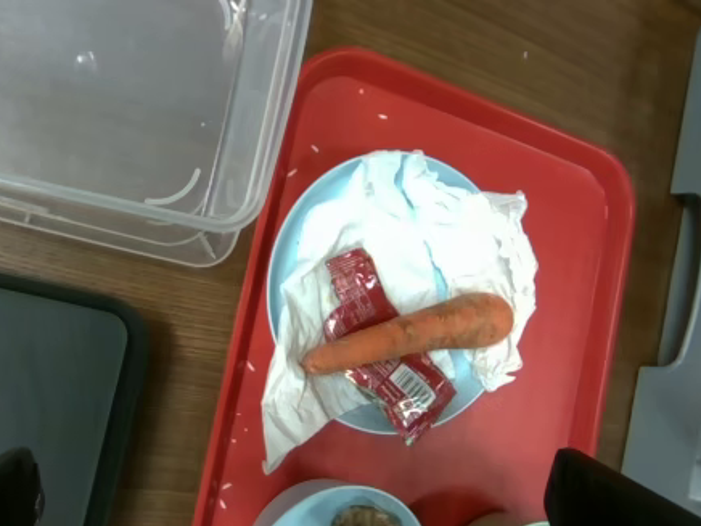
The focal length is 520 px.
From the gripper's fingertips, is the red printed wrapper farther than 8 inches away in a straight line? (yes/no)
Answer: Yes.
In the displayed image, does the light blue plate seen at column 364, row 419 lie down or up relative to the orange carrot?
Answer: Down.
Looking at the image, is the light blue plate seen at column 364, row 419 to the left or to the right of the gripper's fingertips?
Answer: Right.
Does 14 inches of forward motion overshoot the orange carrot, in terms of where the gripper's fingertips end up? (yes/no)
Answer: Yes.
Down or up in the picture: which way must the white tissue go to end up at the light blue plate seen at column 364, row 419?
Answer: Down.
